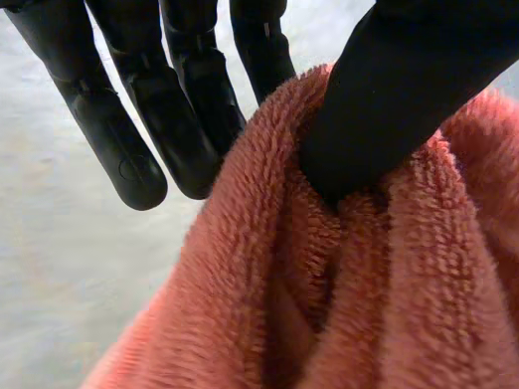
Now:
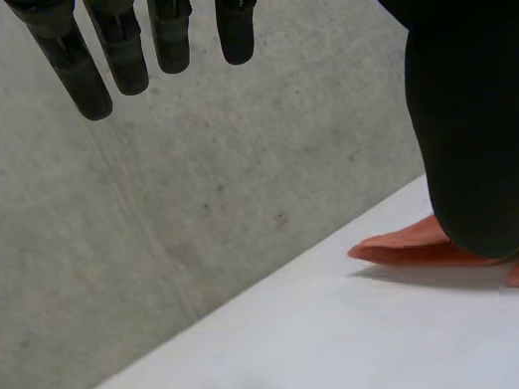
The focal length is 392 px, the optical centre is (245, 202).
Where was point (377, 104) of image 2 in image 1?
out of view
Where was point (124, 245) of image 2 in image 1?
out of view
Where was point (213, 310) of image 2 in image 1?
out of view
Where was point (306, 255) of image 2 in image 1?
out of view
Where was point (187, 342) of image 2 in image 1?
out of view
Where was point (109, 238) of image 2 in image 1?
out of view
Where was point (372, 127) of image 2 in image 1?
out of view
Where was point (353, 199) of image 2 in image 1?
out of view
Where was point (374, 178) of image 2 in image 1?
out of view
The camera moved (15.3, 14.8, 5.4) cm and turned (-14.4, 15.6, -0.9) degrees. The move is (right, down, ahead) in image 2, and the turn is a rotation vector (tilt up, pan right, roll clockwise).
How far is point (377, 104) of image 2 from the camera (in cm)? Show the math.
In image 1: out of view, so can't triangulate
Depth by eye ≈ 80.3 cm
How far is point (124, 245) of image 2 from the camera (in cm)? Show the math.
In image 1: out of view, so can't triangulate
Depth by eye ≈ 57.2 cm
